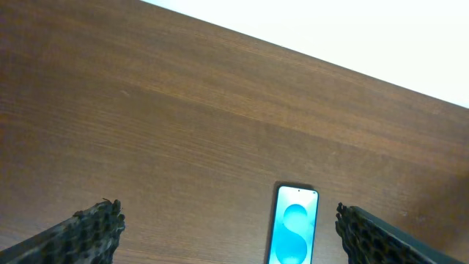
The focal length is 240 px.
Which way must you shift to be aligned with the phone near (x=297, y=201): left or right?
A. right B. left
A
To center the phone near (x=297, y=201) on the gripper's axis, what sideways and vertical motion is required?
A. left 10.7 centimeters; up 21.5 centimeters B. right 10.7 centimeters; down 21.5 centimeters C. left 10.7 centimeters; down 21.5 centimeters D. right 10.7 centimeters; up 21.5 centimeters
B
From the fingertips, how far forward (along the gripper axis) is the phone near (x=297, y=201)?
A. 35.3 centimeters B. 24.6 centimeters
B
